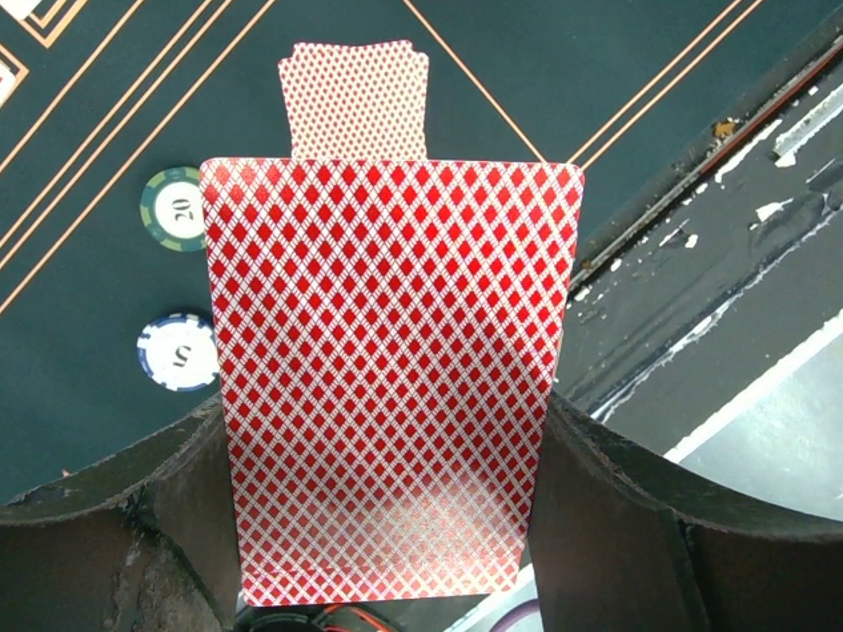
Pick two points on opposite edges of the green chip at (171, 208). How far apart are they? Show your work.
Physical size ≈ 3.7 cm
Opposite edges: (167, 169), (175, 248)
Size in pixels = √((175 - 167)² + (248 - 169)²) = 79 px
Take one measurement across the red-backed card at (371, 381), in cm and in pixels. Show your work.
Physical size ≈ 6.2 cm
Opposite edges: (223, 381), (550, 381)
Size in pixels = 550 - 223 = 327 px
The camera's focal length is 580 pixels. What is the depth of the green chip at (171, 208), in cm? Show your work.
Distance from the camera = focal length · physical size / size in pixels = 580 · 3.7 / 79 = 27.2 cm
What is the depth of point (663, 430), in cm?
34.3
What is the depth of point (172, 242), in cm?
27.8
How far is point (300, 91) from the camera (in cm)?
26.9
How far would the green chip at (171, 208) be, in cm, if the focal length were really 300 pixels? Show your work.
Distance from the camera = focal length · physical size / size in pixels = 300 · 3.7 / 79 = 14.1 cm
